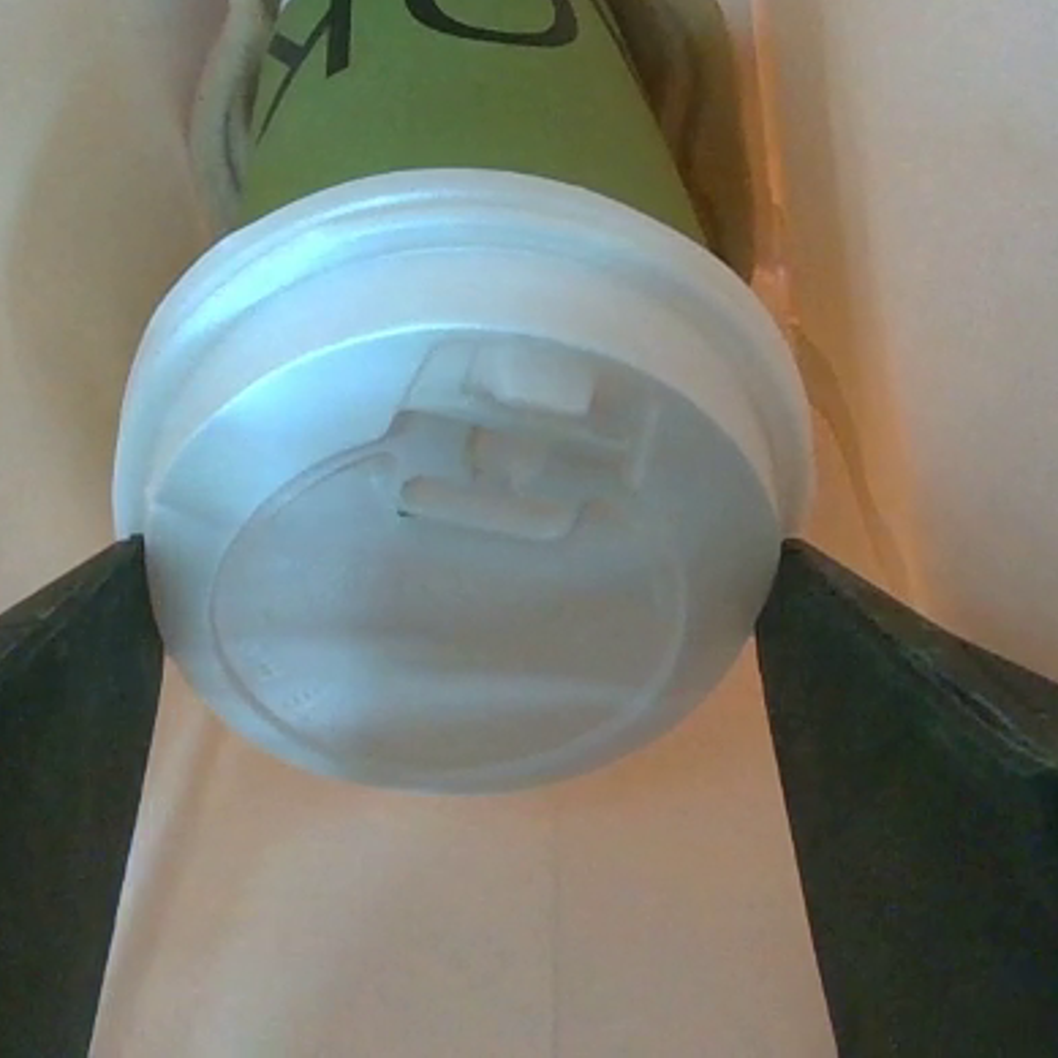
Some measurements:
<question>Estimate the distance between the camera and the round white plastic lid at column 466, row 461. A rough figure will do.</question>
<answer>5 inches.</answer>
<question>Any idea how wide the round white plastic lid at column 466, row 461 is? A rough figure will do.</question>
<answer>3 inches.</answer>
